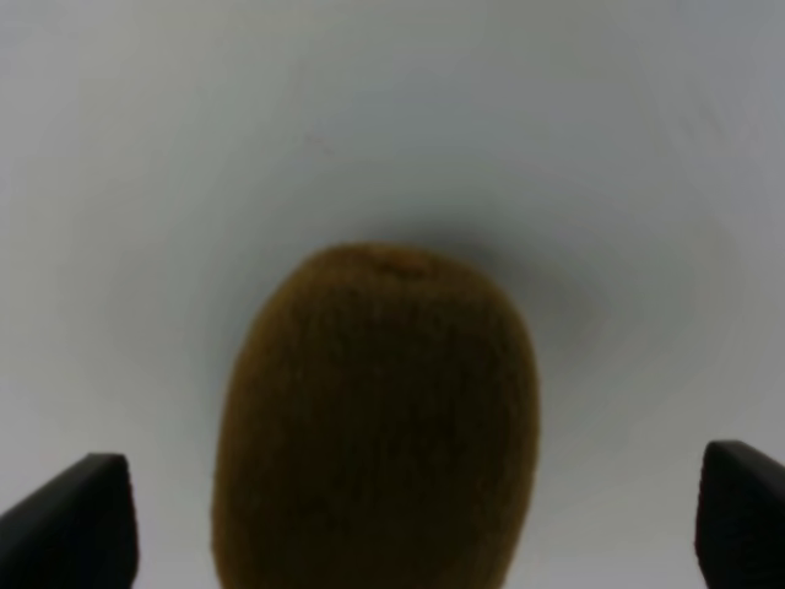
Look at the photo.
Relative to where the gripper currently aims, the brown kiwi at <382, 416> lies 0.5 cm to the left and 1.2 cm up.
